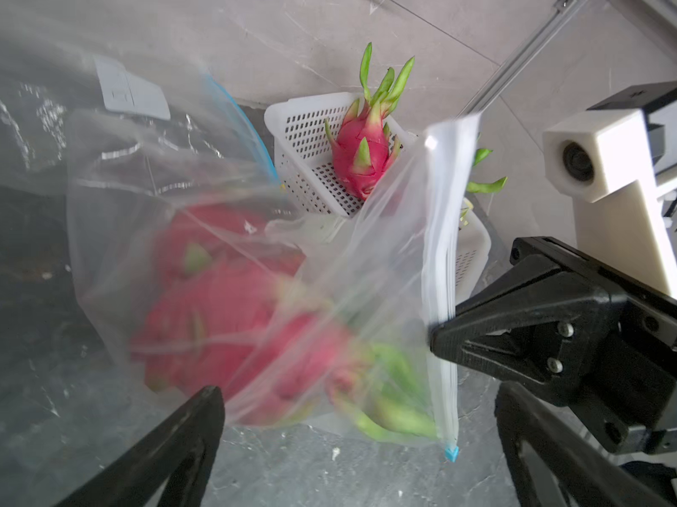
- Out of pixel (75, 55) and pixel (207, 411), which one is the farther away? Tell me briefly.
- Of the two, pixel (75, 55) and pixel (207, 411), the farther is pixel (75, 55).
- What's the as-the-crow-flies distance from pixel (630, 178) to pixel (500, 199), in centimetres? Tell me briefly.
- The 3D distance between pixel (630, 178) and pixel (500, 199) comes to 78.9 cm.
- the depth at pixel (630, 178), in centimetres? Tell me briefly.
- The camera is separated from pixel (630, 178) by 10.4 cm.
- Please estimate how far pixel (75, 55) lies from pixel (439, 44). Answer in centimetres. Tell me briefly.
- A string stretched from pixel (75, 55) to pixel (439, 44) would measure 61.0 cm.
- ok so pixel (439, 44) and pixel (500, 199), which one is further away from the camera in this shot
Tell me briefly.
- Of pixel (439, 44) and pixel (500, 199), the one sitting further away is pixel (500, 199).
- How far off is pixel (336, 135) from whoever took this picture, in centimetres? Tell me briefly.
- The estimated depth of pixel (336, 135) from the camera is 50.5 cm.
